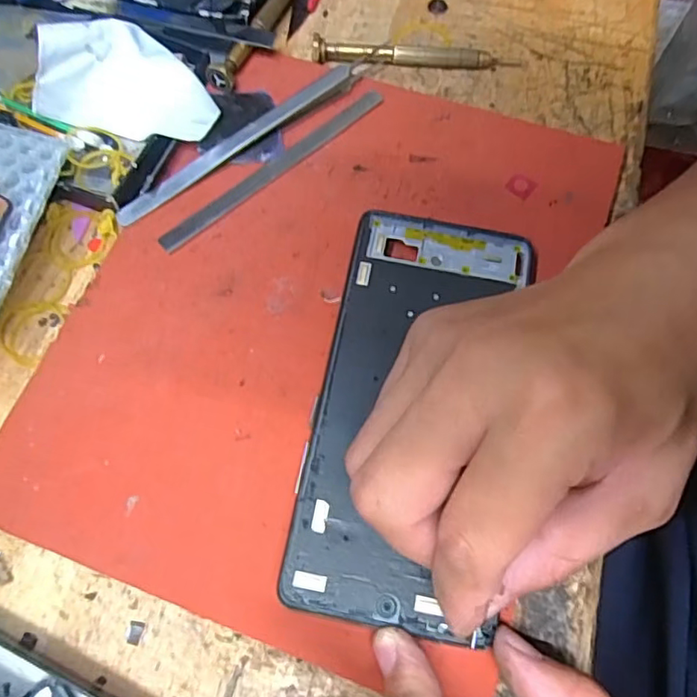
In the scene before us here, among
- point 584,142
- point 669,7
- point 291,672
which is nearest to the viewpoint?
point 291,672

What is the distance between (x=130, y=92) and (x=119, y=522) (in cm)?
19.2

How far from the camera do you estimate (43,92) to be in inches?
10.21

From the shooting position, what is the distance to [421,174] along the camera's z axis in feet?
0.868

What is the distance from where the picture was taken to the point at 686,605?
0.323 meters

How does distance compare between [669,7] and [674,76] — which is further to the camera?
[674,76]

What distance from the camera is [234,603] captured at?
19.8 cm

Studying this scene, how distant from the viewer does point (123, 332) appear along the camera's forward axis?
0.234m

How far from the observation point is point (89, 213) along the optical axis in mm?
259

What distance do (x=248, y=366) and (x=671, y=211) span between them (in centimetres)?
16.7

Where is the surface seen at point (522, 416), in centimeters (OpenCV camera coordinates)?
(4.4, 1.7, 14.4)

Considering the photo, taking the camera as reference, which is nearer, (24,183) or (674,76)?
(24,183)

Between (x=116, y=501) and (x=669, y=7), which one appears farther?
(x=669, y=7)

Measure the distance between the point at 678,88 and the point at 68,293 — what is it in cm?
47.7

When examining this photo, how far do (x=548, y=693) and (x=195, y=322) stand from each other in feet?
0.591

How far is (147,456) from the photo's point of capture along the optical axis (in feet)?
0.709

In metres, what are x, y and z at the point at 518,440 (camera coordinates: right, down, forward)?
(0.043, 0.023, 0.144)

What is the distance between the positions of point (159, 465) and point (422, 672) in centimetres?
11.6

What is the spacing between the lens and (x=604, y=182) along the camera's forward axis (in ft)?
0.857

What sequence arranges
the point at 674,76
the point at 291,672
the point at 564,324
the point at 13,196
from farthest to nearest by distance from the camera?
the point at 674,76
the point at 13,196
the point at 291,672
the point at 564,324

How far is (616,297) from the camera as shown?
0.172 meters

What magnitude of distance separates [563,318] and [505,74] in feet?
0.601

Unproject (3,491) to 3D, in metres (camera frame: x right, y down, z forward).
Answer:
(-0.127, 0.052, 0.209)
